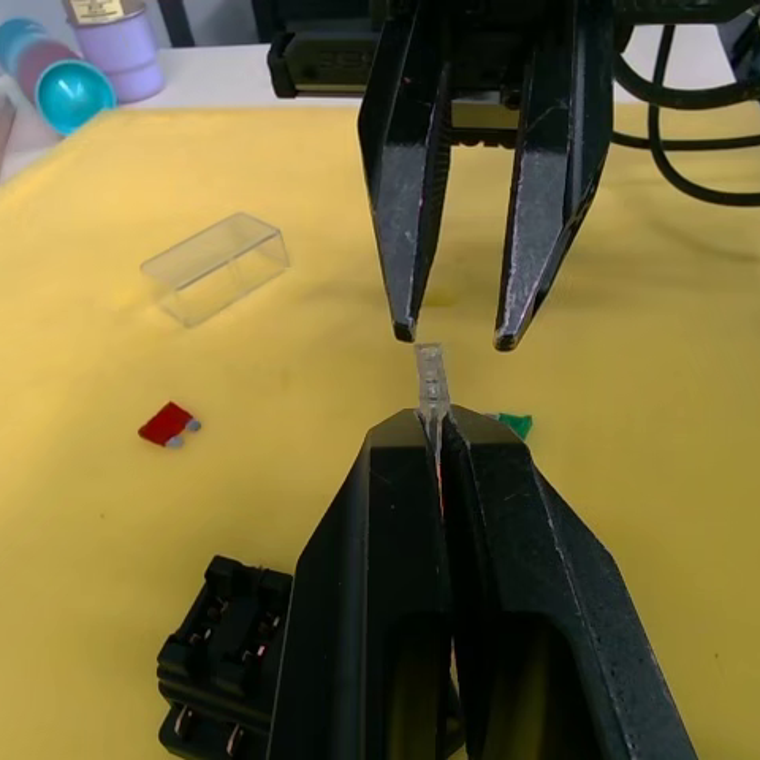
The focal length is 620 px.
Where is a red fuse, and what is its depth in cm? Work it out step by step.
Pixel: (167, 428)
Edge pixels: (156, 443), (187, 411)
Apparent size = √((187 − 156)² + (443 − 411)²) = 45 px
Physical size ≈ 1.8 cm
Distance from the camera = focal length × physical size / apparent size = 620 × 1.8 / 45 = 24.8 cm
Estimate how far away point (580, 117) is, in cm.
10.7
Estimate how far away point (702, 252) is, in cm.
28.1
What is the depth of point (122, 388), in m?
0.27
